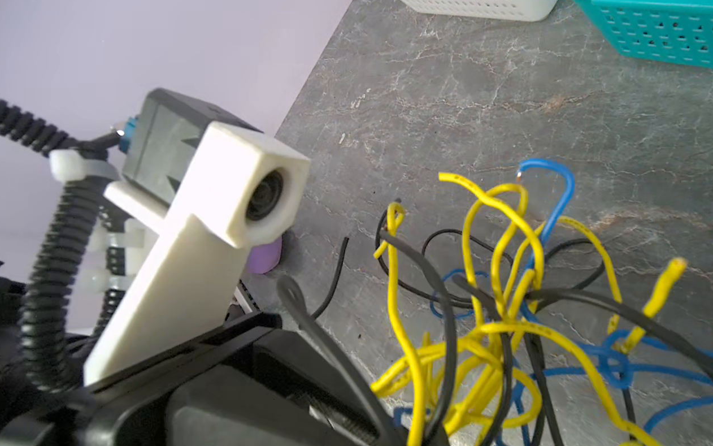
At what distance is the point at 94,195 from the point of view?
13.5 centimetres

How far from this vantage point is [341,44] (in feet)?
1.942

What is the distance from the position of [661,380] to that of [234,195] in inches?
9.90

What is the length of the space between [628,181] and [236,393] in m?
0.275

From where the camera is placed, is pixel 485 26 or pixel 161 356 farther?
pixel 485 26

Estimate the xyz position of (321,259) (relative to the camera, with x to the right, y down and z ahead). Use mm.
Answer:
(-37, 40, 454)

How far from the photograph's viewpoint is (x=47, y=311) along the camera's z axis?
12.5 cm

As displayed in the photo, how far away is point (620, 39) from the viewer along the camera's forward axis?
25.4 cm

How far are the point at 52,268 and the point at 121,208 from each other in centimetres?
2.5

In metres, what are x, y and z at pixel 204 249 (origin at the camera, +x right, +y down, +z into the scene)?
(-0.048, 0.008, 0.133)

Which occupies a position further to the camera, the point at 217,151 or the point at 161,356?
the point at 161,356

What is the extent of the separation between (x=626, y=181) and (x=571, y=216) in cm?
4.3

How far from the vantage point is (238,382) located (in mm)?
125

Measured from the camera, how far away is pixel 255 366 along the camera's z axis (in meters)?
0.149

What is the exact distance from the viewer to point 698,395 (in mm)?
188

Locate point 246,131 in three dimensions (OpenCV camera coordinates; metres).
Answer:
(-0.033, -0.027, 0.125)

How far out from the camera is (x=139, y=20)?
1.784 feet

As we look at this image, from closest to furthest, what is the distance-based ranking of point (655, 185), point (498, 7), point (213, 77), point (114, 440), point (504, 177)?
point (114, 440)
point (655, 185)
point (504, 177)
point (498, 7)
point (213, 77)

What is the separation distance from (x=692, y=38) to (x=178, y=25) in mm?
590

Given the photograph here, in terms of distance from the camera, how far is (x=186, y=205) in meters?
0.120

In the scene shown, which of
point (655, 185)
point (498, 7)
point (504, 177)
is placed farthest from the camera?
point (498, 7)

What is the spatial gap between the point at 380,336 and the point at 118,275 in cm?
24.8
